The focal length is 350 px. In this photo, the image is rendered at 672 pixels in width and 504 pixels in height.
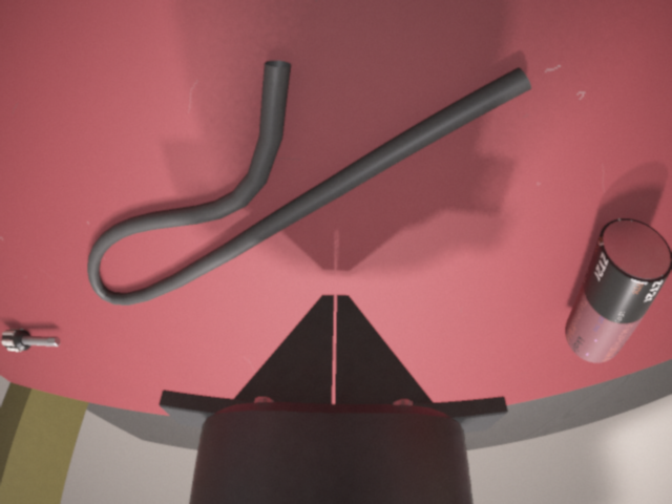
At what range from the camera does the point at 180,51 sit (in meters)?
0.07

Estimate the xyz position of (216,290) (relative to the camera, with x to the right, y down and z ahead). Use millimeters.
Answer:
(-52, 17, 146)

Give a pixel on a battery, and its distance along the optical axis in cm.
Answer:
(617, 288), 9.4 cm

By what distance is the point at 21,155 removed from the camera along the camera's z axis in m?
0.10

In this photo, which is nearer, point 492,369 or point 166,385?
point 492,369

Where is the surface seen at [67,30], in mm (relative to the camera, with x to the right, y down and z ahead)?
(-78, -65, 65)

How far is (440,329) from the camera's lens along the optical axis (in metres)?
0.16

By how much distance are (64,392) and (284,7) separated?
504mm

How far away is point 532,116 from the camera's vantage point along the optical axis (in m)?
0.08

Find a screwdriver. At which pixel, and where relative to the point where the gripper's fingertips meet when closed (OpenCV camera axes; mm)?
[23,339], offset (-258, 55, 69)

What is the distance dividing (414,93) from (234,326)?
0.14 m

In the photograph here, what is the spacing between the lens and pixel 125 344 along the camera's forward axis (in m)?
0.20

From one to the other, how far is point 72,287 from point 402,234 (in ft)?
0.57

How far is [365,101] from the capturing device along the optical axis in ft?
0.28

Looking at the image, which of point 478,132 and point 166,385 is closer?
point 478,132

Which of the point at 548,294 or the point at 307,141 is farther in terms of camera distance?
the point at 548,294

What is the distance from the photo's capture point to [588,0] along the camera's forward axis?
0.06 metres

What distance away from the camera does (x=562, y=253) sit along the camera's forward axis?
0.397ft

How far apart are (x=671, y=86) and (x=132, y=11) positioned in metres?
0.16
